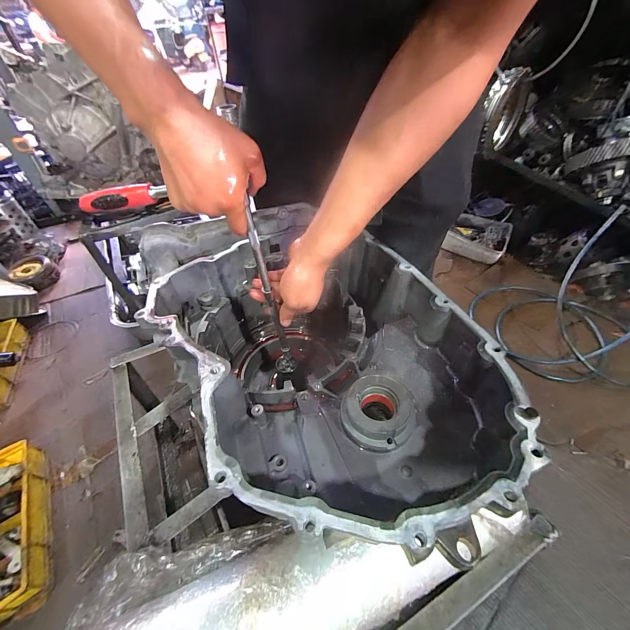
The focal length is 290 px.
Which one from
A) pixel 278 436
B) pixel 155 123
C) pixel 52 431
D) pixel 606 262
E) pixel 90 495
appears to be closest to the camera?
pixel 155 123

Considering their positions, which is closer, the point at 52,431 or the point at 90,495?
the point at 90,495

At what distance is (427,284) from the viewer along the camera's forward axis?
0.390 metres

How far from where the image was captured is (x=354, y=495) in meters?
0.283

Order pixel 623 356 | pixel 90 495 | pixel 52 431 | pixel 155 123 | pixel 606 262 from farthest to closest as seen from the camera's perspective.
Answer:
pixel 606 262 > pixel 623 356 > pixel 52 431 > pixel 90 495 > pixel 155 123

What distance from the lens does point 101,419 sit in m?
0.895

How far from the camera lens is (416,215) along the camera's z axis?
41.0 centimetres

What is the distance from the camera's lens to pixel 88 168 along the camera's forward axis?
0.853m

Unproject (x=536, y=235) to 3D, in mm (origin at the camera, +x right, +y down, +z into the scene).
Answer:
(930, -335, 1221)

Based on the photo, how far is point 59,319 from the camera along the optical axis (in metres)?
1.168

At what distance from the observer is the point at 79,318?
116.9 centimetres

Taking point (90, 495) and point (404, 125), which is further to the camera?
point (90, 495)

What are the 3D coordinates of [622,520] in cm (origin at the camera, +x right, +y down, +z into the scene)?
(72.9, 48.7, 68.8)

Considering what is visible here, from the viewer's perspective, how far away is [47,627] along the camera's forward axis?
1.969 ft

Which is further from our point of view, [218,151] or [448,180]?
[448,180]

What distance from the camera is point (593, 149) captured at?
0.946 meters

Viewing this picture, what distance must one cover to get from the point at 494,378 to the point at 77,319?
1431 mm

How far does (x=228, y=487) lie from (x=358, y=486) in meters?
0.131

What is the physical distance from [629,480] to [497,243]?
0.899 metres

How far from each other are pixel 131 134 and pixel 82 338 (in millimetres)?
748

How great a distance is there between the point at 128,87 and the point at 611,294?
1536 millimetres

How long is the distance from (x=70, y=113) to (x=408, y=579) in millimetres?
1225

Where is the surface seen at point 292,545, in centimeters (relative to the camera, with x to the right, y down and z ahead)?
(-2.5, 25.9, 32.6)
